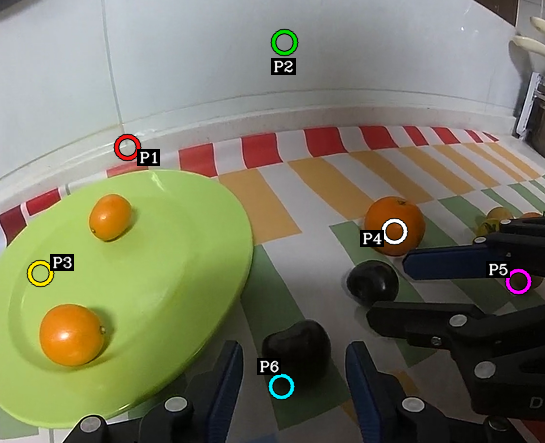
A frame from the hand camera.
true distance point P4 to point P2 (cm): 22.8
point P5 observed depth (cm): 15.7
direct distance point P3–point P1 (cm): 14.1
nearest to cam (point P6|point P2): point P6
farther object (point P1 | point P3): point P1
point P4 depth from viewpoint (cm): 17.4
